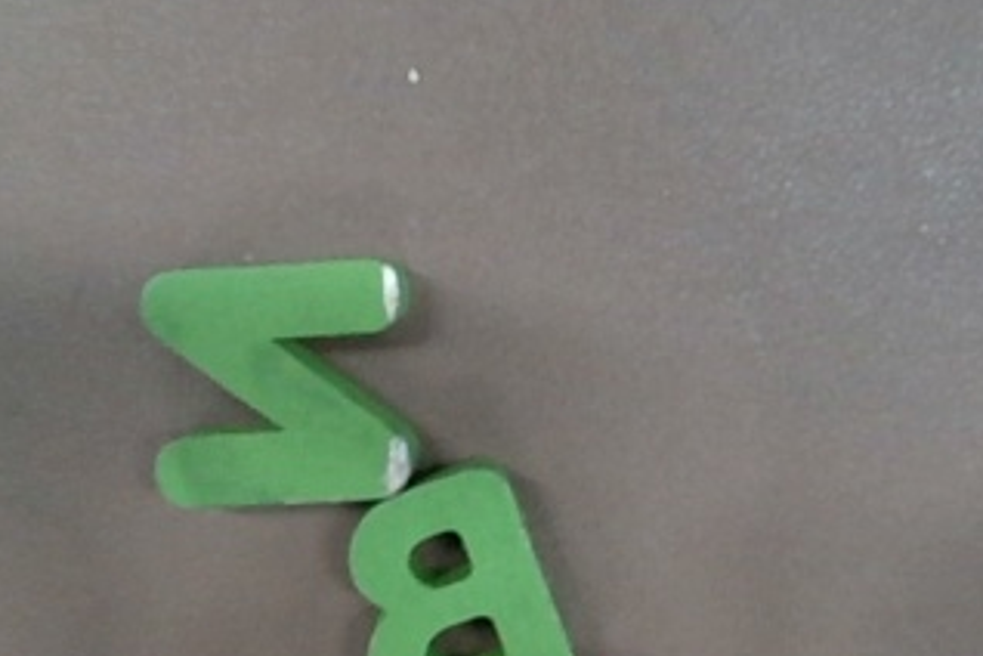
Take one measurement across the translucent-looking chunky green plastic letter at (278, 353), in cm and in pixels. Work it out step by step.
Actual size: about 2.9 cm
Opposite edges: (273, 267), (289, 502)
Size in the image = sqrt((289 - 273)^2 + (502 - 267)^2) = 236 px
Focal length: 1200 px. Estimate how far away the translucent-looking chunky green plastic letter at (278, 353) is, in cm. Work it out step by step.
Depth = focal length * actual size / size in the image = 1200 * 2.9 / 236 = 14.7 cm
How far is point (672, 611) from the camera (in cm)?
15.8
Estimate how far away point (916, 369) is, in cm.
15.4
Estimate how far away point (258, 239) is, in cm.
15.4
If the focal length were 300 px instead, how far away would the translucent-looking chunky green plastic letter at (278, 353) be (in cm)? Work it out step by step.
Depth = focal length * actual size / size in the image = 300 * 2.9 / 236 = 3.7 cm
